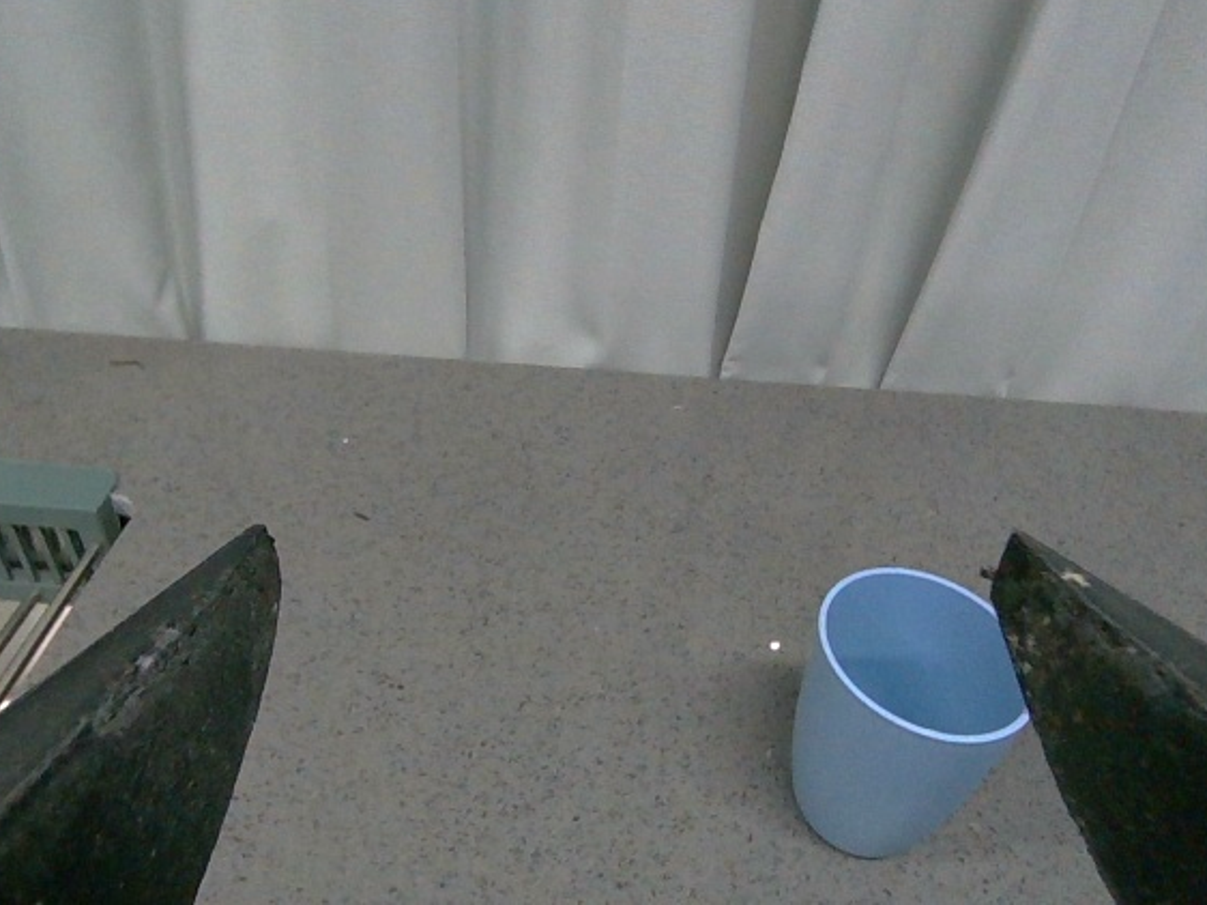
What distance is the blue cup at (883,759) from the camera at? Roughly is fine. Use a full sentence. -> Measured from the camera, the blue cup at (883,759) is 0.30 metres away.
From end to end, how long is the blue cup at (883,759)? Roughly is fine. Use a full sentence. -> The maximum extent of the blue cup at (883,759) is roughly 0.12 metres.
